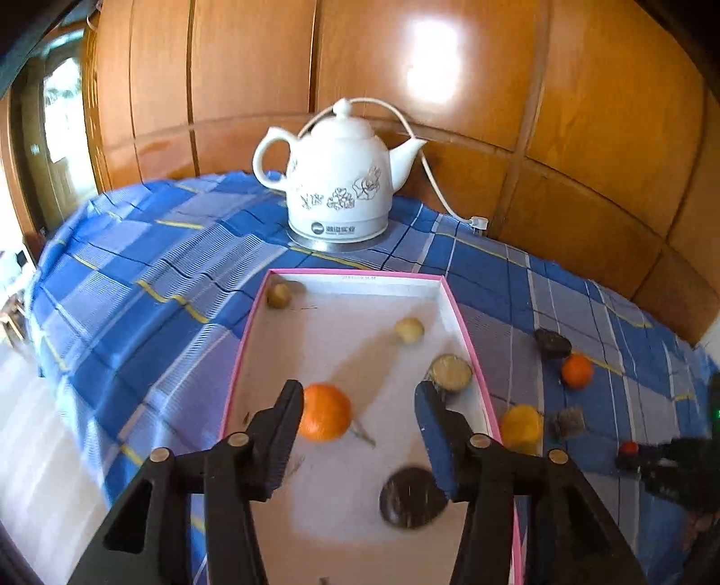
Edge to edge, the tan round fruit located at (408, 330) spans 30 mm.
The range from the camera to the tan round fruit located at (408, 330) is 256 mm.
